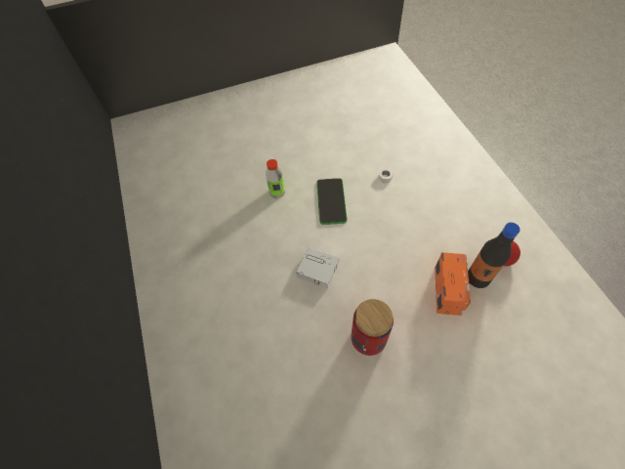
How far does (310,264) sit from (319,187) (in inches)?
10.61

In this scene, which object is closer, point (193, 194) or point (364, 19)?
point (193, 194)

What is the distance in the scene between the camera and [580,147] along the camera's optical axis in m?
2.25

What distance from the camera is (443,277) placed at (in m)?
0.95

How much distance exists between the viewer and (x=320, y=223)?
1.13 m

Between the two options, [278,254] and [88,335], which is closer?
[88,335]

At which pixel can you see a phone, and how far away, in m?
(331, 201), 1.169 m

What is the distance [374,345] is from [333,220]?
39.2 cm

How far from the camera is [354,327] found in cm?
86.3

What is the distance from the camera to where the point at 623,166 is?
216.4 centimetres

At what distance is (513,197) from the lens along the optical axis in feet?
3.81

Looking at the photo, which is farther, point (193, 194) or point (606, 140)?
point (606, 140)

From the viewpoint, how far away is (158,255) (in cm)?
110.7

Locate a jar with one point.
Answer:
(371,326)

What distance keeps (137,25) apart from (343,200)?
80.1 cm

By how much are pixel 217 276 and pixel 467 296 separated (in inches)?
24.43

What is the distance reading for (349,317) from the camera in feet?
3.25

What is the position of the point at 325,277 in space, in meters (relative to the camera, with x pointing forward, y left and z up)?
(1.020, -0.033, -0.109)

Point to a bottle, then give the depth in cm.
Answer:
(492, 257), 89.9 cm

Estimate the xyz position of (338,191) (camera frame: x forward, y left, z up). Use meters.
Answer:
(1.187, -0.076, 0.124)
